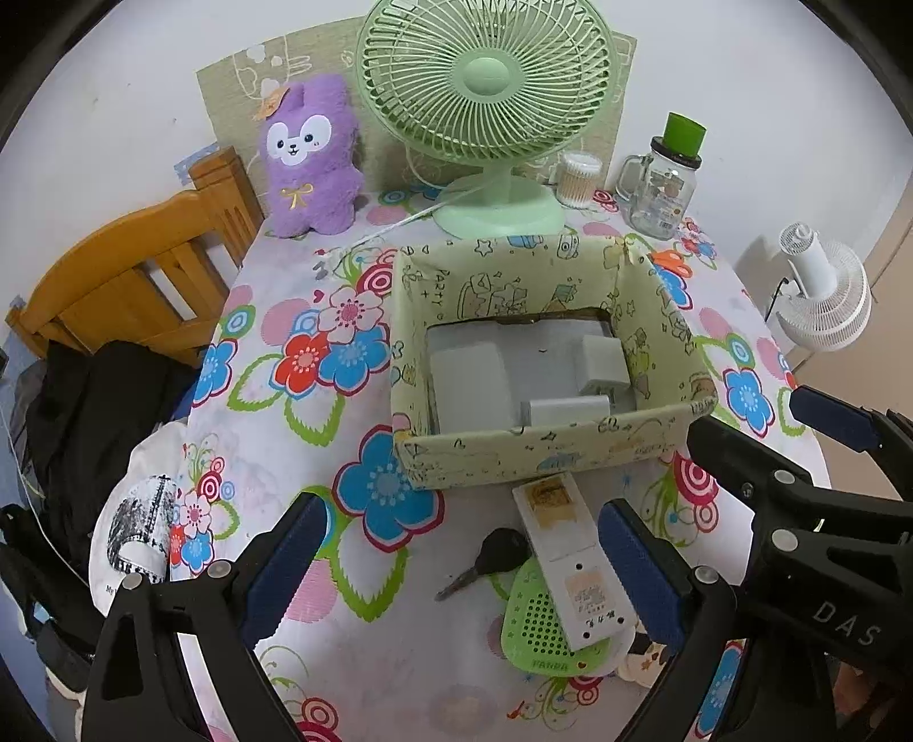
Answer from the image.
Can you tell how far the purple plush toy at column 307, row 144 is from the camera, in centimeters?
The camera depth at the purple plush toy at column 307, row 144 is 30.4 centimetres.
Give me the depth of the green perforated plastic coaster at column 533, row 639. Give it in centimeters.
The green perforated plastic coaster at column 533, row 639 sits 18.0 centimetres from the camera.
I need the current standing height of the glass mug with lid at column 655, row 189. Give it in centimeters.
In this pose, the height of the glass mug with lid at column 655, row 189 is 16.3 centimetres.
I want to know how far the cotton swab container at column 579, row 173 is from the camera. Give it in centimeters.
Along the camera's viewing axis, the cotton swab container at column 579, row 173 is 38.5 centimetres out.
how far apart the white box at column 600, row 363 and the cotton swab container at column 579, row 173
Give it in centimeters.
As the crow flies, the white box at column 600, row 363 to the cotton swab container at column 579, row 173 is 30.4 centimetres.
